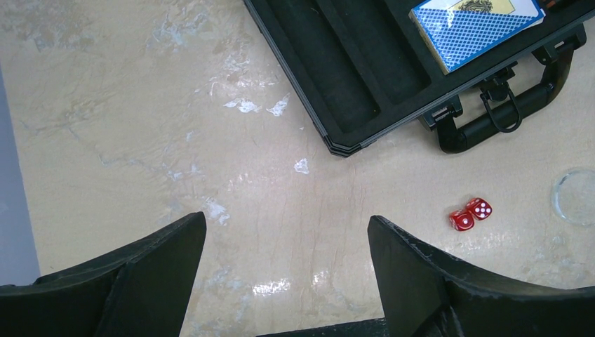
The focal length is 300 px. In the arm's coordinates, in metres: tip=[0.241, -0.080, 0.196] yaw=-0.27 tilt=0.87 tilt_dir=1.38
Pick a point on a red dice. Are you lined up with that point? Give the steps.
Red dice: at (480, 208)
Spot straight below the gripper: (310, 196)
Error right in the picture ≈ 0.173 m
Error up in the picture ≈ -0.009 m
Picture right, in the arm's axes = (cos(yaw), sin(yaw)) = (cos(-0.27), sin(-0.27)) = (0.964, -0.267)
Picture up, in the arm's axes = (-sin(yaw), cos(yaw)) = (0.267, 0.964)
Move = error right * picture right + error up * picture up = 0.173 * (0.964, -0.267) + (-0.009) * (0.267, 0.964) = (0.164, -0.055) m
Target = tip + move = (0.241, -0.080) + (0.164, -0.055) = (0.405, -0.135) m
Length of the move = sqrt(0.164^2 + (-0.055)^2) = 0.173 m
Lined up (within 0.02 m)? 0.173 >= 0.02, so no
